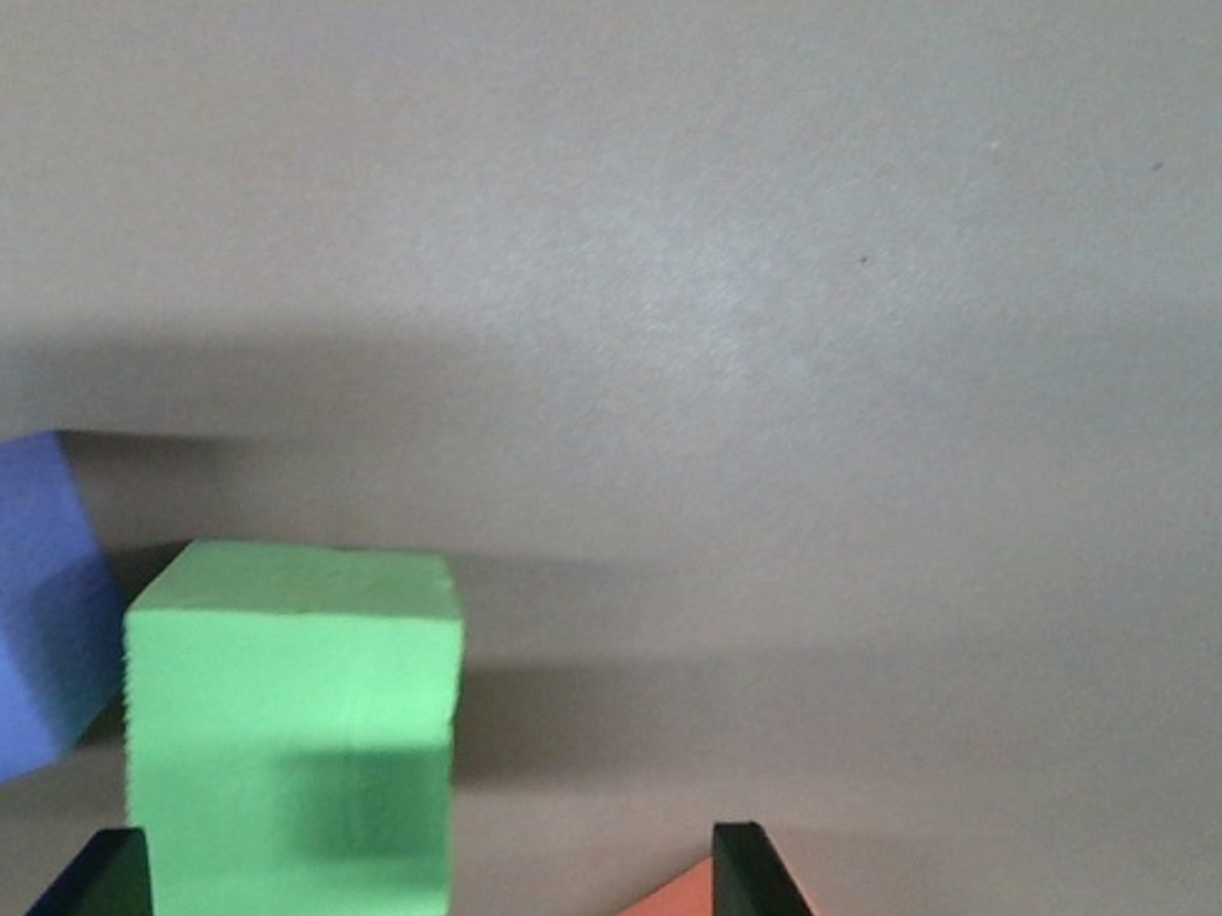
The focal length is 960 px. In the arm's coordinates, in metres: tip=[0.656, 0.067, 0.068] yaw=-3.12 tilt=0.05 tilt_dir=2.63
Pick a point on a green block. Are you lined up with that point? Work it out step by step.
Green block: at (287, 729)
Spot straight below the gripper: (434, 806)
Offset right in the image: about -0.027 m
Offset up in the image: about 0.017 m
Image right, in the arm's axes = (cos(yaw), sin(yaw)) = (cos(-3.12), sin(-3.12)) = (-1.000, -0.022)
Image up, in the arm's axes = (-sin(yaw), cos(yaw)) = (0.022, -1.000)
Move = offset right * image right + offset up * image up = -0.027 * (-1.000, -0.022) + 0.017 * (0.022, -1.000) = (0.027, -0.016) m
Target = tip + move = (0.656, 0.067) + (0.027, -0.016) = (0.683, 0.051) m
Length of the move = sqrt(0.027^2 + (-0.016)^2) = 0.031 m
Lined up (within 0.02 m)? 0.031 >= 0.02, so no
